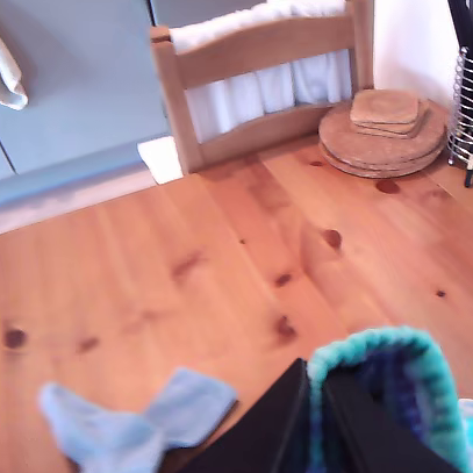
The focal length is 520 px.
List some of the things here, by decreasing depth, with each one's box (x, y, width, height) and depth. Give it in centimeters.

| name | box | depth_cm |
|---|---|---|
| round cork placemat | [350, 89, 68, 35] | 78.6 |
| round cork placemat | [318, 102, 127, 64] | 77.5 |
| square cork coaster | [351, 108, 77, 31] | 75.6 |
| round cork placemat | [320, 141, 125, 38] | 73.4 |

